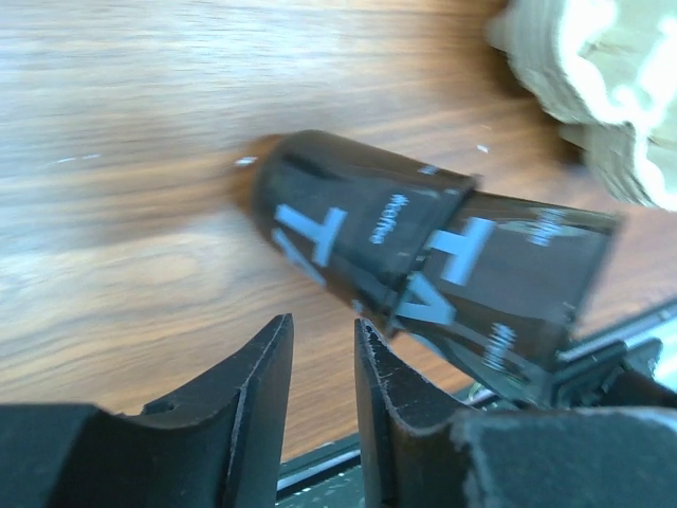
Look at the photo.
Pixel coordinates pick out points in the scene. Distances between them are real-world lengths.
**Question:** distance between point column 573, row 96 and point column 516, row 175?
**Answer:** 9.9 cm or so.

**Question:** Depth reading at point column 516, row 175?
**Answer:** It's roughly 32.4 cm from the lens.

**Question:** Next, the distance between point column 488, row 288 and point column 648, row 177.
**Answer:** Roughly 22.3 cm.

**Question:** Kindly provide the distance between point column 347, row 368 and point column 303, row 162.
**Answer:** Approximately 17.8 cm.

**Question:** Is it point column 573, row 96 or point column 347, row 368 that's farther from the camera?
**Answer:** Point column 347, row 368 is deeper.

